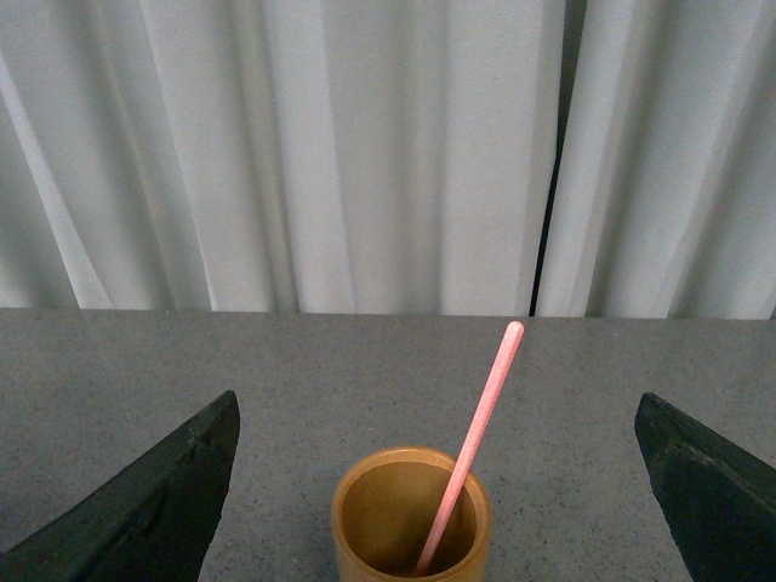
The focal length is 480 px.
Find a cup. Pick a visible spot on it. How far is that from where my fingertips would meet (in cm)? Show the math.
Where the fingertips would meet: pixel (426, 405), depth ≈ 10.0 cm
Cup: pixel (389, 496), depth ≈ 29.3 cm
Ahead = object depth − fingertip depth = 29.3 − 10.0 = 19.3 cm
Right of the fingertips ≈ -0.7 cm
Down from the fingertips ≈ 9.9 cm
Straight-line distance = √(ahead² + right² + down²) = √(19.3² + (-0.7)² + 9.9²) = 21.7 cm
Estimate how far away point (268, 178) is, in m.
0.611
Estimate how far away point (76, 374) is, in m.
0.562
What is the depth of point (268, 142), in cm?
58.6
